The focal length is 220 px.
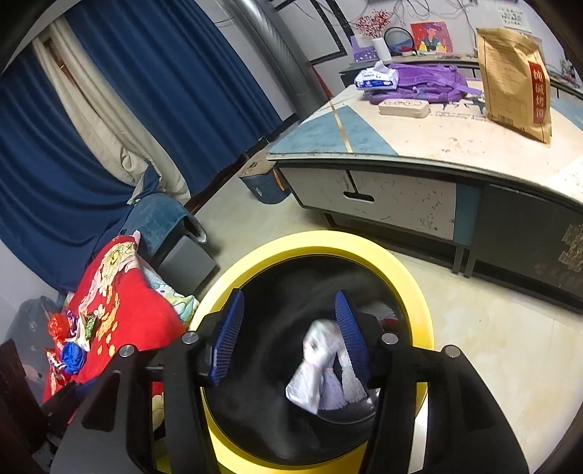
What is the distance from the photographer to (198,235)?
42.65 inches

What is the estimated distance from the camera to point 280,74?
1712mm

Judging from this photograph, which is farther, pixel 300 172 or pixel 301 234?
pixel 300 172

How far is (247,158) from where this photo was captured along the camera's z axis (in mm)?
2075

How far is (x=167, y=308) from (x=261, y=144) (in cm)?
213.6

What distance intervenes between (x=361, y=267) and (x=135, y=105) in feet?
6.501

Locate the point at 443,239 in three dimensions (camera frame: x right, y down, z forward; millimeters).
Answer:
(413, -1, 498)

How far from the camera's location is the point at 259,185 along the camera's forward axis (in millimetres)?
1235

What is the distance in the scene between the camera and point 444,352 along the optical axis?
0.218 feet

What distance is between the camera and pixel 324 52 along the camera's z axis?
1.551 m

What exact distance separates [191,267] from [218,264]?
18.7 cm

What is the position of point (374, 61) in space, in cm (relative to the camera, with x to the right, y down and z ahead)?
(63.3, -133.6, 119.3)

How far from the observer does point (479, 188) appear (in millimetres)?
308

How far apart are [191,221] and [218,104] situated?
127.9 centimetres

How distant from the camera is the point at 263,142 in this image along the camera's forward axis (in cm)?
209.5

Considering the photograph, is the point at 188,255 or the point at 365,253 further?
the point at 188,255

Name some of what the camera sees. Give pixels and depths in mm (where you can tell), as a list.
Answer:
- purple bag (426,82): 484 mm
- brown paper bag (517,73)
- low table (437,153): 351 mm

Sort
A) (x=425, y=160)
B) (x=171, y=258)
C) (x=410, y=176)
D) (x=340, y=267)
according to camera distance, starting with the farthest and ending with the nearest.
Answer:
(x=171, y=258), (x=410, y=176), (x=425, y=160), (x=340, y=267)
